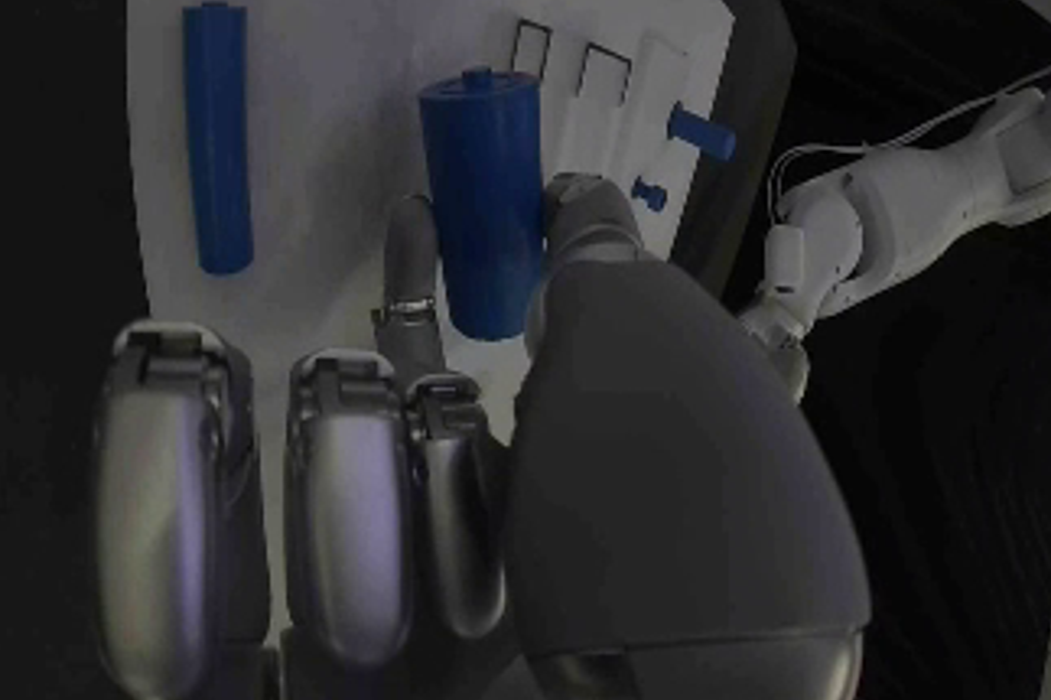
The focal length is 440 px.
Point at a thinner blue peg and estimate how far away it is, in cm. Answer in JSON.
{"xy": [216, 135], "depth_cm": 8.1}
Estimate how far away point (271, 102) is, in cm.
10.0
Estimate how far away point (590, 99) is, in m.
0.178
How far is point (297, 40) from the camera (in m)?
0.099
